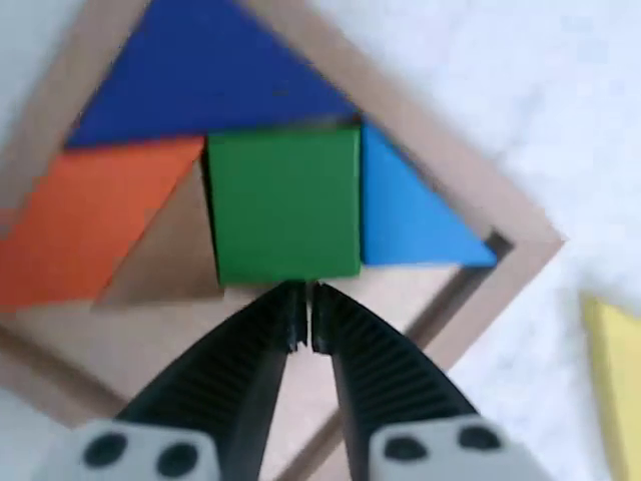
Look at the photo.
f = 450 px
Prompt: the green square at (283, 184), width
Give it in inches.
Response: 1.6 in, roughly.

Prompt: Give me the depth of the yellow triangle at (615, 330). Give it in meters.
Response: Somewhere near 0.135 m.

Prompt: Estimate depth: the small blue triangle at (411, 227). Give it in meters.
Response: 0.126 m.

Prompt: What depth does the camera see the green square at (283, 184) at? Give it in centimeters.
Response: Roughly 12.4 cm from the viewpoint.

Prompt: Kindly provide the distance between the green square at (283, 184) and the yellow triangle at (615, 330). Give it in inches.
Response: 4.2 in or so.

